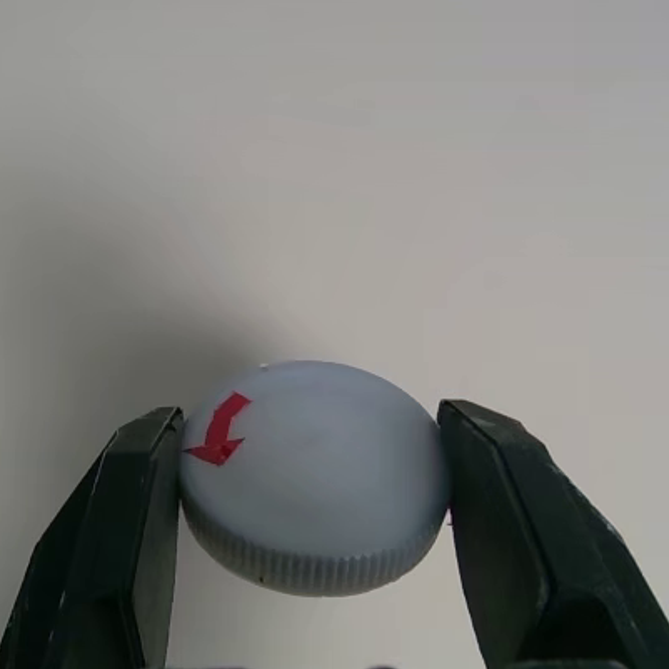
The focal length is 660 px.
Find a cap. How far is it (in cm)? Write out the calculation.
Pixel: (312, 474)
Endpoints: (181, 478), (446, 478)
Span in pixels = 446 - 181 = 265 px
Actual span ≈ 4.7 cm
Depth = focal length × actual span / span in pixels = 660 × 4.7 / 265 = 11.7 cm
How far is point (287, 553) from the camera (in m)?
0.104
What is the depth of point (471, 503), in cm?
10.8
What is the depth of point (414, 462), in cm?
11.7
